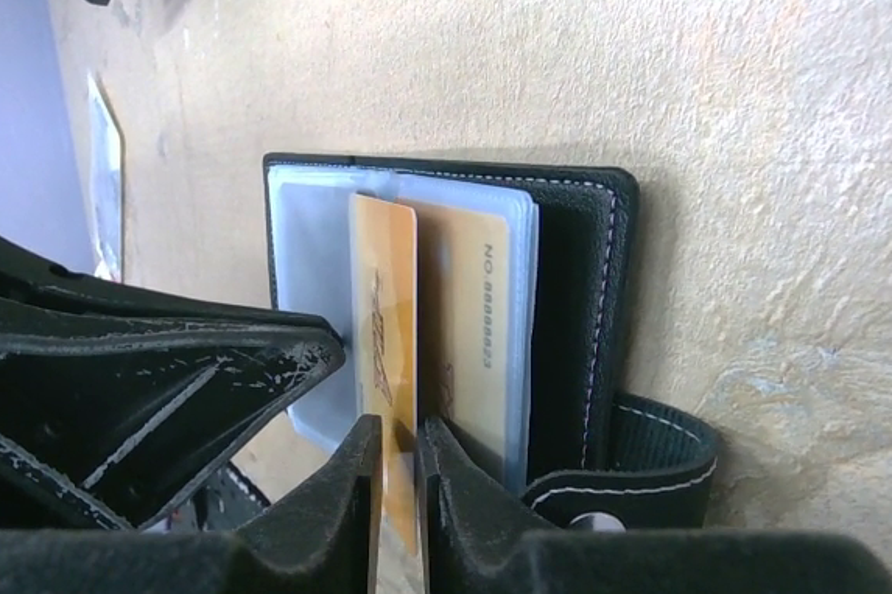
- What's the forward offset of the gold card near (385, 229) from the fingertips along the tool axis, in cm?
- Only counting the approach direction, the gold card near (385, 229) is forward of the fingertip plane by 3.7cm.
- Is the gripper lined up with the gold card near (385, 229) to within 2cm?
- nope
